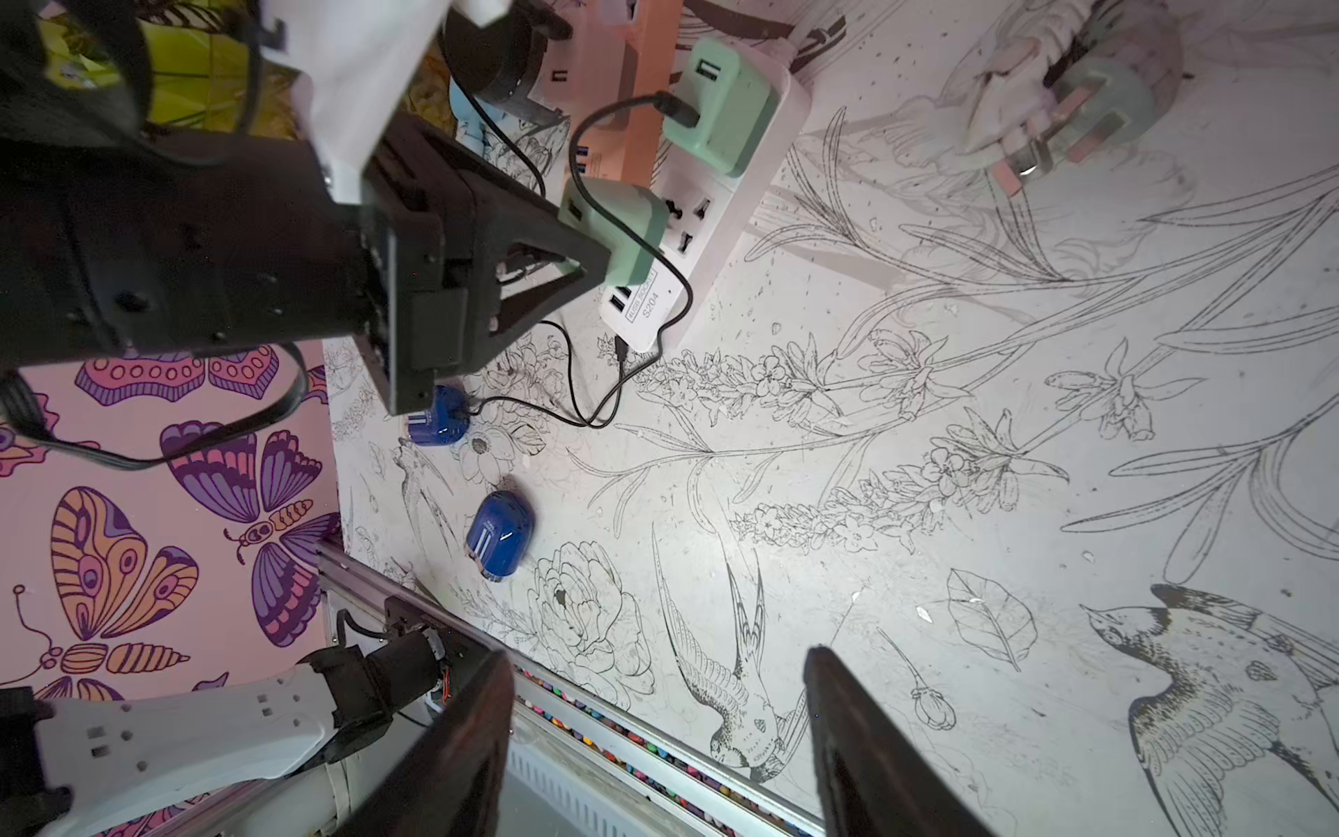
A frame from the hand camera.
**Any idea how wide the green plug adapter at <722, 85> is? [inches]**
1.9 inches wide.

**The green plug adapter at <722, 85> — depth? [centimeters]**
I'd say 19.6 centimeters.

